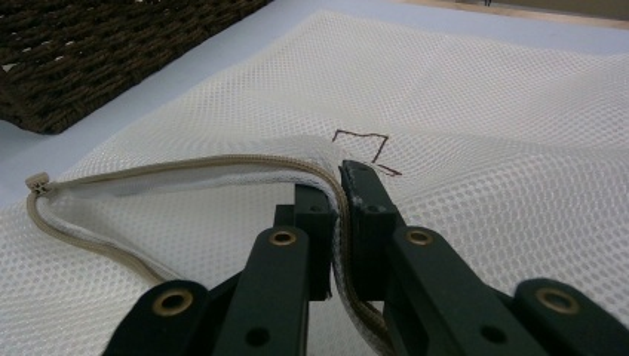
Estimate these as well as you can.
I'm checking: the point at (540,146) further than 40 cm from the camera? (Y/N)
N
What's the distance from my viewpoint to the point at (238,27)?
35.8 cm, roughly.
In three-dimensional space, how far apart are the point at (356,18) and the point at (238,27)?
Straight line: 13.2 cm.
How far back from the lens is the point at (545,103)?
Around 22.4 cm.
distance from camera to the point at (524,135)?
About 20.3 cm.
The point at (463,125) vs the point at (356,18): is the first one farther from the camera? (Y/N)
N
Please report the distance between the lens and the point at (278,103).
About 24.8 cm from the camera.
